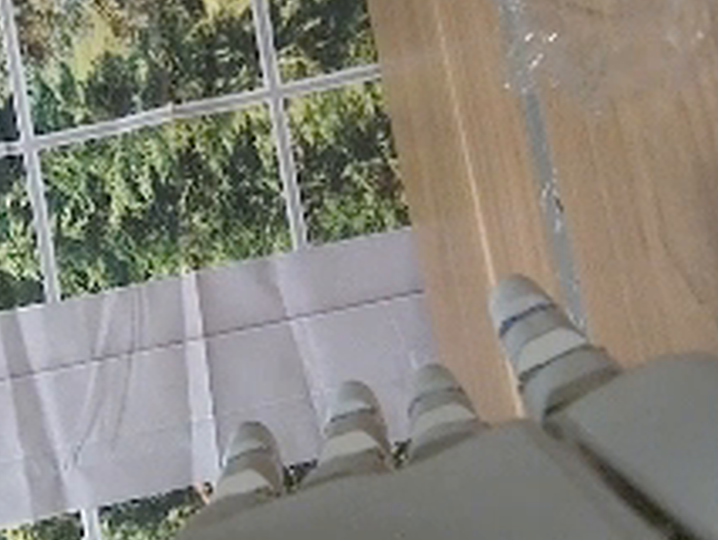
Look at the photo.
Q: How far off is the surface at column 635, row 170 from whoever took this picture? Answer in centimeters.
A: The depth of the surface at column 635, row 170 is 26.7 centimeters.
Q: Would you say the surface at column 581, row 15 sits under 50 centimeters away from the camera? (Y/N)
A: Y
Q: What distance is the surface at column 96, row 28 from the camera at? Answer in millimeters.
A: From the lens, the surface at column 96, row 28 is about 569 millimeters away.
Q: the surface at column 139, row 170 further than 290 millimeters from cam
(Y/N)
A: Y
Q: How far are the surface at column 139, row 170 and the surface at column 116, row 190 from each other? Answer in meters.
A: The real-world distance between the surface at column 139, row 170 and the surface at column 116, row 190 is approximately 0.024 meters.
